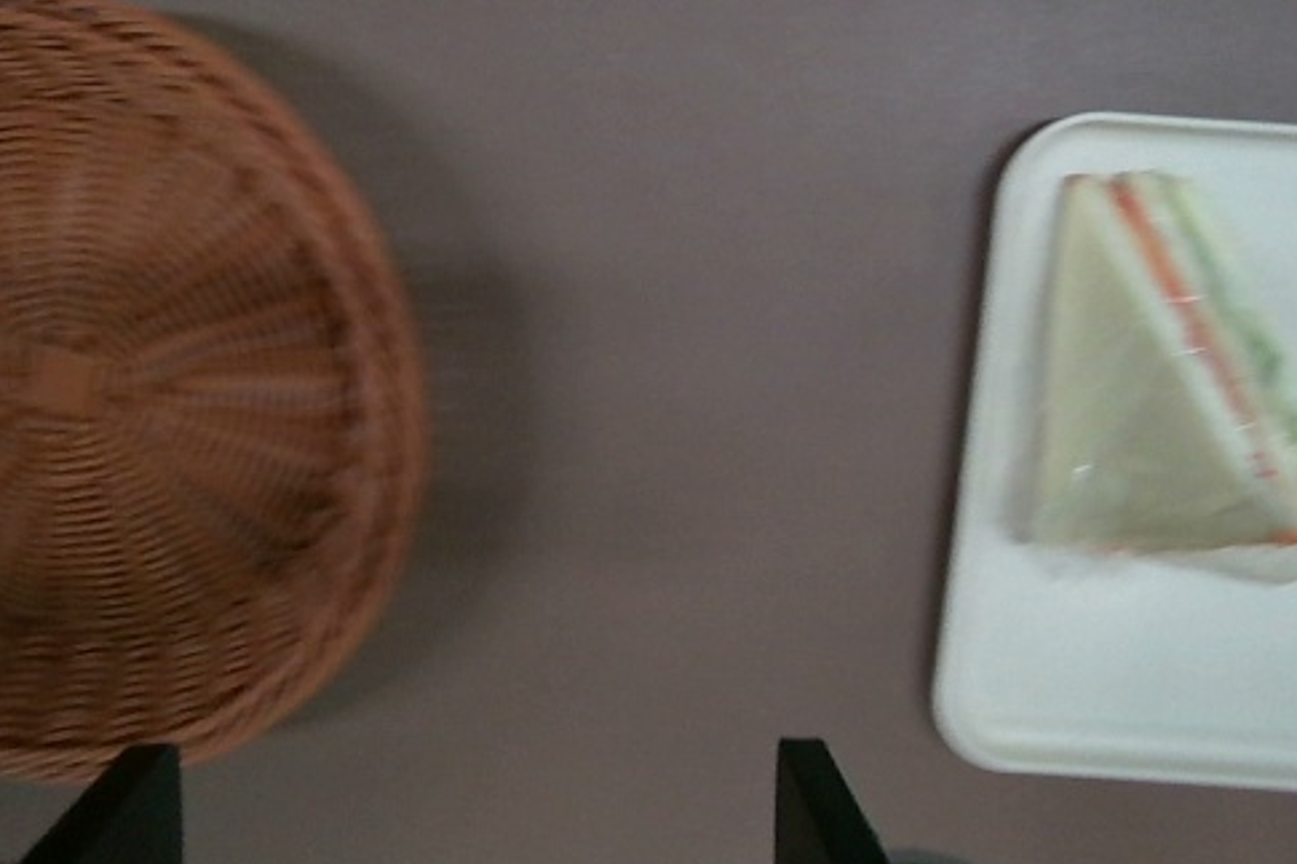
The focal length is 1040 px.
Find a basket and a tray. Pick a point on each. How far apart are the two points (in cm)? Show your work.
Basket: at (94, 389), depth ≈ 41.1 cm
Tray: at (1116, 670), depth ≈ 42.2 cm
Gap in the image plane ≈ 42.8 cm
Depth gap = 42.2 - 41.1 = 1.1 cm
Distance = sqrt(gap in the image plane^2 + depth gap^2) = sqrt(42.8^2 + 1.1^2) = 42.8 cm
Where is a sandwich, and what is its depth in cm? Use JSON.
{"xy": [1183, 445], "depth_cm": 35.3}
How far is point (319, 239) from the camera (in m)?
0.351
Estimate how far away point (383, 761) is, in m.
0.443
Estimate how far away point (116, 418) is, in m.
0.413
